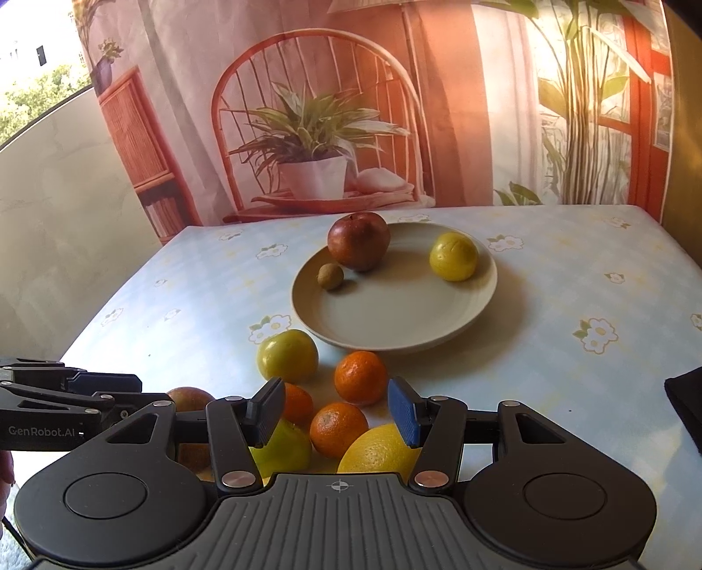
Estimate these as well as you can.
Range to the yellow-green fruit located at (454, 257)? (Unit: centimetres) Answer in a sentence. The range from the camera to the yellow-green fruit located at (454, 257) is 28.5 cm.
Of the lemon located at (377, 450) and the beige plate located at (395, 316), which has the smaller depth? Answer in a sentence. When the lemon located at (377, 450) and the beige plate located at (395, 316) are compared by distance to the camera, the closer is the lemon.
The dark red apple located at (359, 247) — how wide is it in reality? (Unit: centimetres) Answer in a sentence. The width across the dark red apple located at (359, 247) works out to 6.3 cm.
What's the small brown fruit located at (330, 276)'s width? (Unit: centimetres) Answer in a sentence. The small brown fruit located at (330, 276) measures 2.9 cm across.
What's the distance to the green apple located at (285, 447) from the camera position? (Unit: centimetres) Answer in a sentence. In this image, the depth of the green apple located at (285, 447) is roughly 18.0 cm.
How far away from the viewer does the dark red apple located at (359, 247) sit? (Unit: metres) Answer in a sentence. The dark red apple located at (359, 247) sits 0.325 m from the camera.
